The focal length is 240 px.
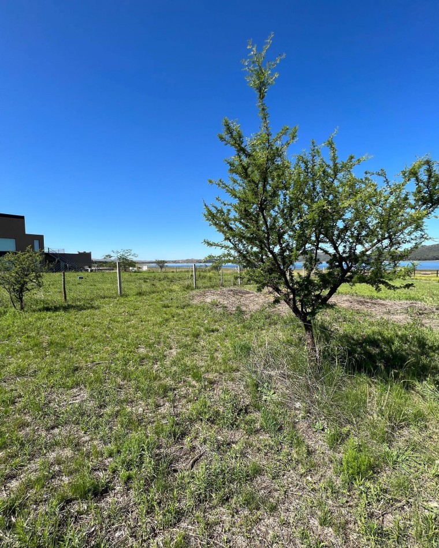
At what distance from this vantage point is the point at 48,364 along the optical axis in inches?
150

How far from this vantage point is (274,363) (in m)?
3.47

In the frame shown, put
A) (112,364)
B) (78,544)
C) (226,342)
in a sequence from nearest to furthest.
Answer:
1. (78,544)
2. (112,364)
3. (226,342)

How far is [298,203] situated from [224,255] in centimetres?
126

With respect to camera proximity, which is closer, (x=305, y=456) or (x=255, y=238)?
(x=305, y=456)

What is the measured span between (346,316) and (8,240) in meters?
38.6

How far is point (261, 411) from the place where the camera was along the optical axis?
8.67ft

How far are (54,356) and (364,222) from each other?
5169 millimetres

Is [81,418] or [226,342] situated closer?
[81,418]

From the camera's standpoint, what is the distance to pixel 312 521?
1558mm

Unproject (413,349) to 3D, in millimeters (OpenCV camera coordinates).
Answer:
(3344, 1307, 4133)

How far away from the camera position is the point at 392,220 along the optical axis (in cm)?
274

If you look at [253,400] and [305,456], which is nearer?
[305,456]

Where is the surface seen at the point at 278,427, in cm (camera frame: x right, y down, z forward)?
(59, 154, 241)

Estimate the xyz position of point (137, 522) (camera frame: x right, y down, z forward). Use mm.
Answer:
(-535, 1617, 1562)

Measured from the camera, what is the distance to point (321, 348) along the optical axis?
140 inches

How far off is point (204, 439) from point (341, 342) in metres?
3.10

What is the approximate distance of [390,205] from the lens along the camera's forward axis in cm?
277

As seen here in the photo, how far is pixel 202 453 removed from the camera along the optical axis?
2.10 metres

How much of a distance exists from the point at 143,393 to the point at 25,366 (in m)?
2.17

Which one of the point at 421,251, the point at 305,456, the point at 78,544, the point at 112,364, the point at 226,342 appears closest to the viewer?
the point at 78,544

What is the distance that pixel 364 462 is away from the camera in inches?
74.8

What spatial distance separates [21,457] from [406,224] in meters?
4.39
